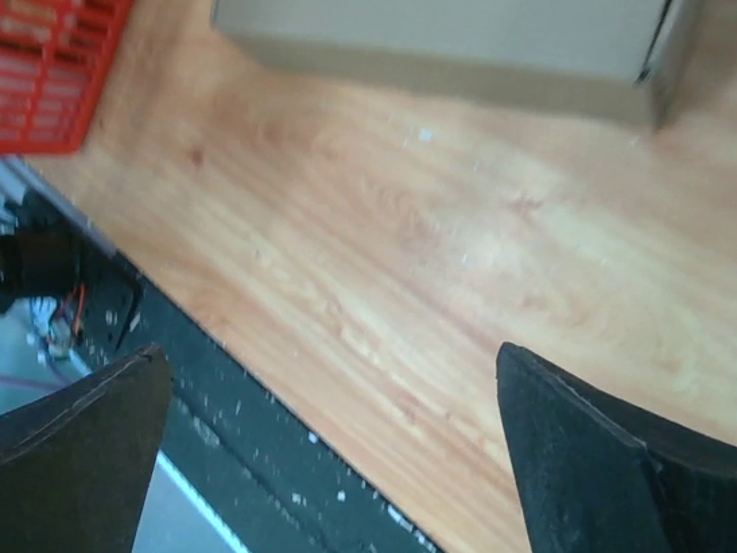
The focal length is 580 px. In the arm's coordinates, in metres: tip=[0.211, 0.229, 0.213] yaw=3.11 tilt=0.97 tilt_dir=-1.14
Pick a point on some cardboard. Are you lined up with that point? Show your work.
Cardboard: pixel (542, 38)
Going straight down, the gripper lands at: (527, 305)
Offset right in the picture ≈ 0.023 m
Offset up in the picture ≈ 0.120 m
Picture right, in the arm's axes = (cos(yaw), sin(yaw)) = (cos(3.11), sin(3.11)) = (-1.000, 0.032)
Picture up, in the arm's axes = (-sin(yaw), cos(yaw)) = (-0.032, -1.000)
Move = offset right × picture right + offset up × picture up = 0.023 × (-1.000, 0.032) + 0.120 × (-0.032, -1.000) = (-0.027, -0.119) m
New position = tip + move = (0.211, 0.229) + (-0.027, -0.119) = (0.184, 0.110) m
Length of the move = √((-0.027)² + (-0.119)²) = 0.122 m
Lined up (within 0.02 m)? 0.122 ≥ 0.02, so no
